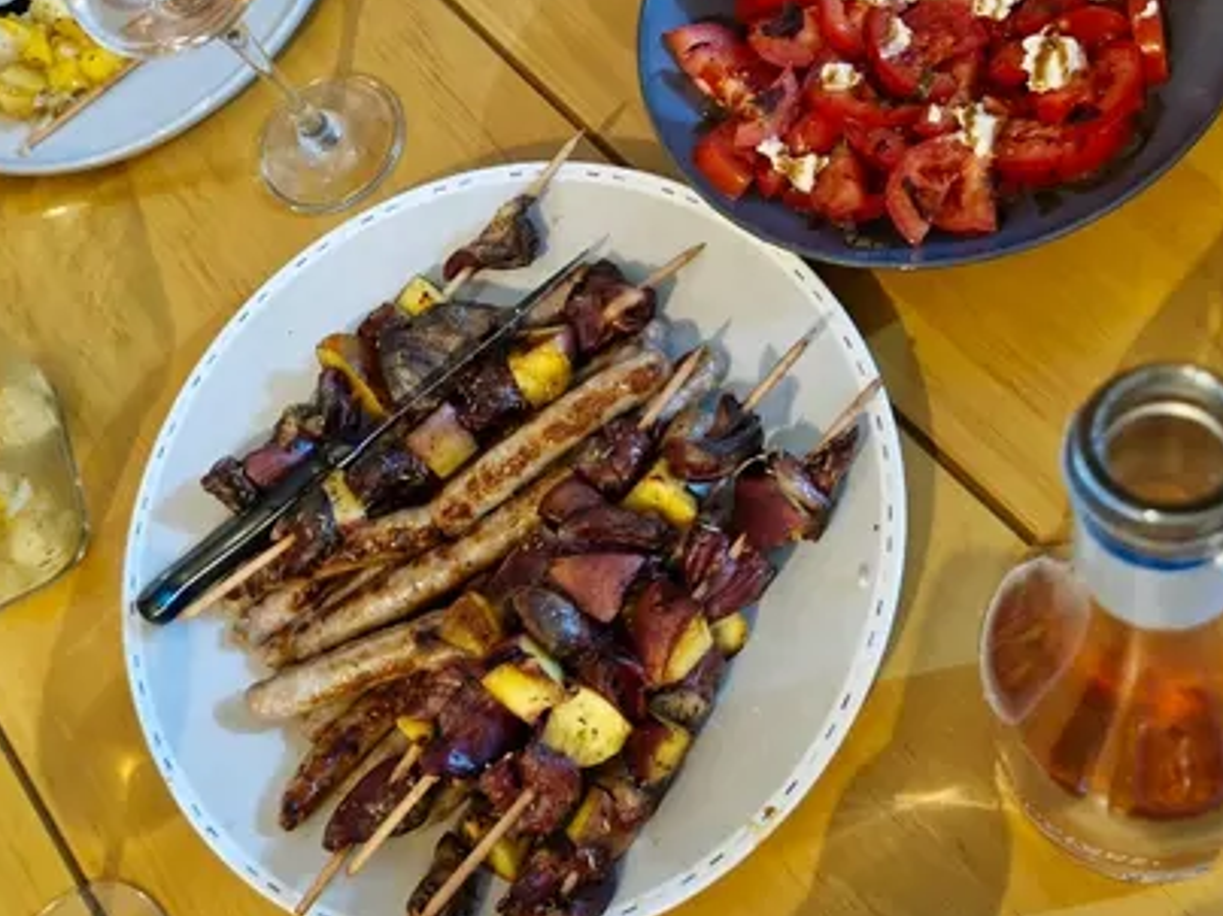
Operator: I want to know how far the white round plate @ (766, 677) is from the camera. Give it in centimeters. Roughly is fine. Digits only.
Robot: 106
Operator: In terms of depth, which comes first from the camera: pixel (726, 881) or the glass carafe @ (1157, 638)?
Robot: glass carafe @ (1157, 638)
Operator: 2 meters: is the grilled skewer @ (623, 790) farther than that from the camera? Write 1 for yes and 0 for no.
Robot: 0
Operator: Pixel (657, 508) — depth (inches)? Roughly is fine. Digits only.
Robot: 43
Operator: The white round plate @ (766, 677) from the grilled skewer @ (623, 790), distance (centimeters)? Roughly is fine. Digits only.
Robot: 7
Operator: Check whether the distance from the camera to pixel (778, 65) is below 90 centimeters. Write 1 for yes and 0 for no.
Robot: 0
